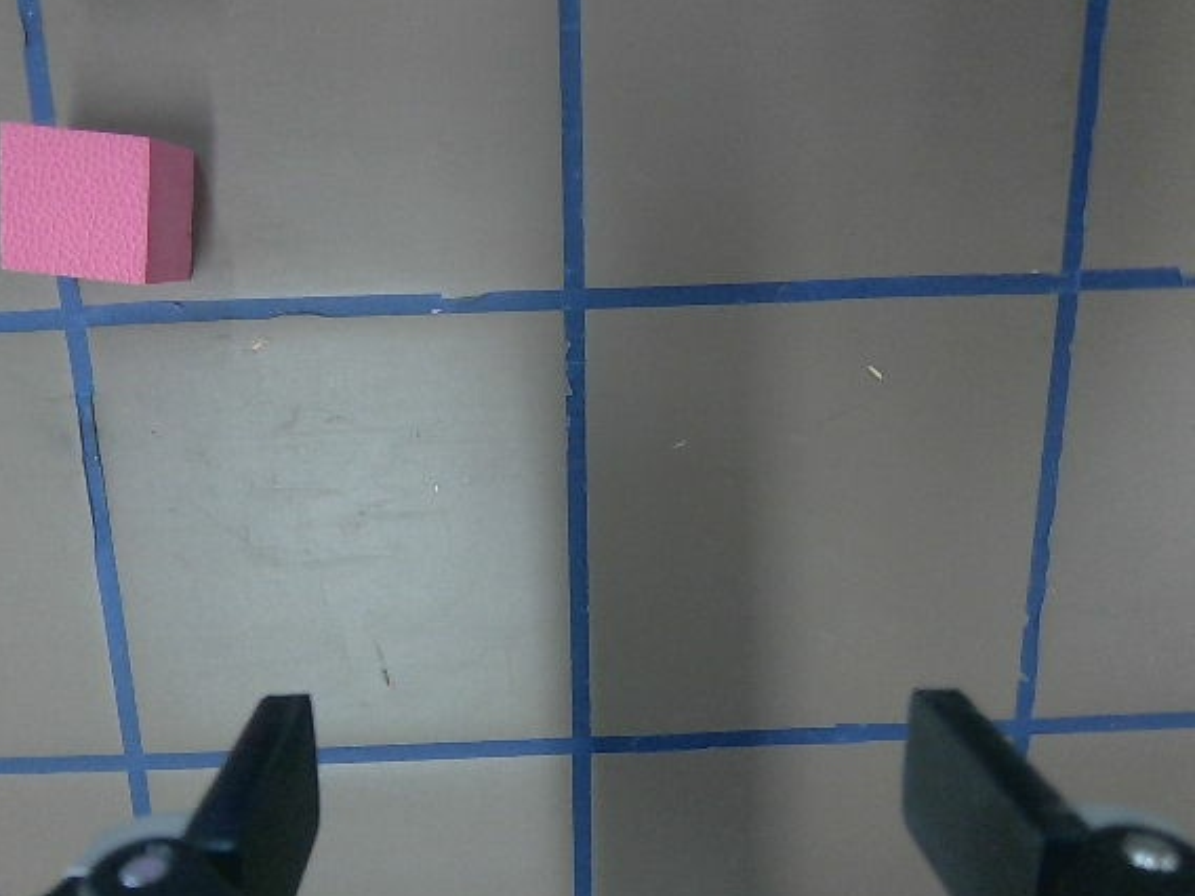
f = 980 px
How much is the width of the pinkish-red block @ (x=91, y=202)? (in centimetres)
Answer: 8.1 centimetres
